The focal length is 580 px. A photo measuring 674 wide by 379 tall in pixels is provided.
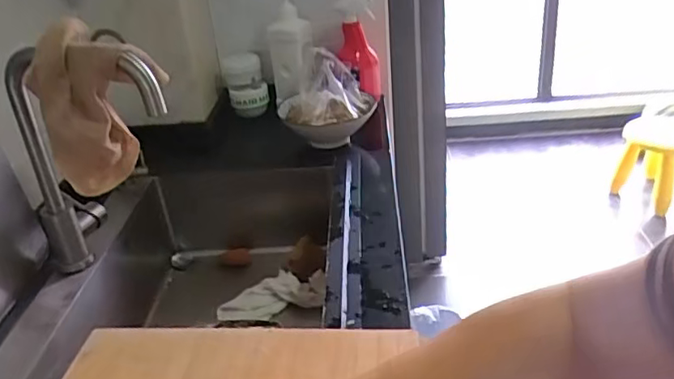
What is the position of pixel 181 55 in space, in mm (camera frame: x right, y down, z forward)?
(-316, -272, 1180)

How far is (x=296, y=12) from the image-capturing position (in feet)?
3.954

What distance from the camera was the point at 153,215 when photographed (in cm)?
106.3

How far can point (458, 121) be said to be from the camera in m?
2.463

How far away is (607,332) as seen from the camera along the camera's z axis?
0.370m

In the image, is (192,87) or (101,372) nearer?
(101,372)

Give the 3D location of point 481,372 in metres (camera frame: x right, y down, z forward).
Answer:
(0.096, 0.122, 0.387)

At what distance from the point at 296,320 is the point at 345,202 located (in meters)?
0.219

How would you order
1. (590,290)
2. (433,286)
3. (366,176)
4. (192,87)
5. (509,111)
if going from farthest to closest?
1. (509,111)
2. (433,286)
3. (192,87)
4. (366,176)
5. (590,290)

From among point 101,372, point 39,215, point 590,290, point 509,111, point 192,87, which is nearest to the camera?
point 590,290

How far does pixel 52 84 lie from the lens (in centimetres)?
67.1

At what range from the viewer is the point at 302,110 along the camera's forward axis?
107.8 cm

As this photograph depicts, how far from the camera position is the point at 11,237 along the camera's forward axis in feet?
2.730

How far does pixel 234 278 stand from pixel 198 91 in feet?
1.255

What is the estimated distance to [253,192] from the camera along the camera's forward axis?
116.1cm

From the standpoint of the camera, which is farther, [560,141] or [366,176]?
[560,141]

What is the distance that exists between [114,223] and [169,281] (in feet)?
0.491

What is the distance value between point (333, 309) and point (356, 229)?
0.190m

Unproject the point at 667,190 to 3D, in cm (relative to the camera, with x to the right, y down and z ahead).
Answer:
(110.2, 0.4, 194.5)

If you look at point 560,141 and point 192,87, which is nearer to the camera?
point 192,87

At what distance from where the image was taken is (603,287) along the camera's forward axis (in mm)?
376

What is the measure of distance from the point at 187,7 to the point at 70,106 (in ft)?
1.571

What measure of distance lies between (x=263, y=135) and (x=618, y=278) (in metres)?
0.964
